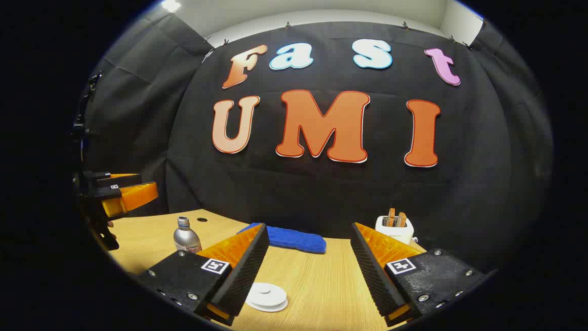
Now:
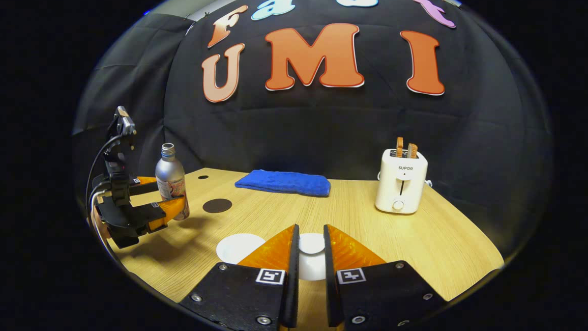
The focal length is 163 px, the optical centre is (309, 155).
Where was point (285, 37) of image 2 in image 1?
[300, 101]
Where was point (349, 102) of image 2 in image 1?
[351, 173]
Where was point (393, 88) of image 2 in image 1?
[391, 161]
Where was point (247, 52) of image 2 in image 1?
[262, 106]
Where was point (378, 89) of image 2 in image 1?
[378, 163]
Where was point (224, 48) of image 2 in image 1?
[239, 95]
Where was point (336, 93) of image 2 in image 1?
[340, 166]
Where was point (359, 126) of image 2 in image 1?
[357, 195]
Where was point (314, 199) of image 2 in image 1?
[312, 256]
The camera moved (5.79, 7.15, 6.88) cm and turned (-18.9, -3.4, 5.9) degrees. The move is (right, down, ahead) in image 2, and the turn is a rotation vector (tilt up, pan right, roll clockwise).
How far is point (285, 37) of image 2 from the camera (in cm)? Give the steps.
Match in image 1: (300, 101)
Lens distortion: too large to triangulate
Depth ~ 51.2 cm
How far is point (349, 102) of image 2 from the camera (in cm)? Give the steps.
Match in image 1: (351, 173)
Lens distortion: too large to triangulate
Depth ~ 54.0 cm
